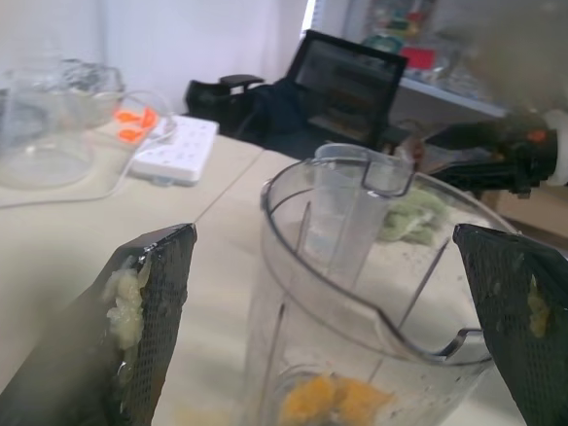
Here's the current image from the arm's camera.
(1) Is pixel (519, 344) nearer to the point the photo was taken from than pixel (225, 384)?
Solution: Yes.
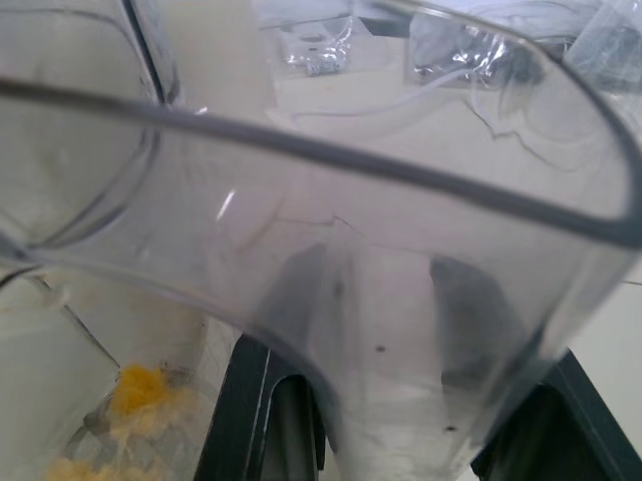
(2) Is pixel (577, 51) nearer to the point the photo was taken from than pixel (501, 446)?
Solution: No.
